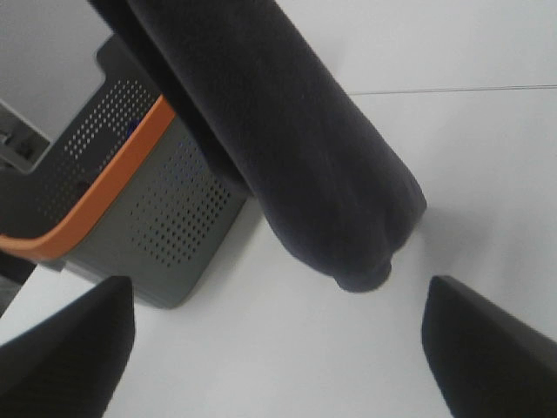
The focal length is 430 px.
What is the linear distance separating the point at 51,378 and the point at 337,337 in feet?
1.239

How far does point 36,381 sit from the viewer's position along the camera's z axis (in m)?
0.073

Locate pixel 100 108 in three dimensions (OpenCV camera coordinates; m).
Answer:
(-0.249, -0.119, 0.612)

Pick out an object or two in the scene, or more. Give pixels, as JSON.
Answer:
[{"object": "hanging towel", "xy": [287, 147]}]

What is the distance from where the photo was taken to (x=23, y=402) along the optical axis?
0.070 meters

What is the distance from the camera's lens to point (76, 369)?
0.290 feet

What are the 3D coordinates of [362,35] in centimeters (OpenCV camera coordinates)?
(13.6, -25.8, 71.1)

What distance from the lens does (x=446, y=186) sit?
47.1cm

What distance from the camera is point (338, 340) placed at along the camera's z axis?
0.425 metres

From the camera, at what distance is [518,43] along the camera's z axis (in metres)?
0.537

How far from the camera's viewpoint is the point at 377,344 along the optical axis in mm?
404

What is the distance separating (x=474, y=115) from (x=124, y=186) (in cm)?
39.5

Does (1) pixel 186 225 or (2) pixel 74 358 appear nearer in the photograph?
(2) pixel 74 358

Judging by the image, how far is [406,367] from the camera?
380 millimetres

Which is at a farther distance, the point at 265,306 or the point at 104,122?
the point at 104,122

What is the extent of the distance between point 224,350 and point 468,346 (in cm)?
42.3

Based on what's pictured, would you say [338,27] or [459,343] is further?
[338,27]

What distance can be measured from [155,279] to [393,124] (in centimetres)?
35.0
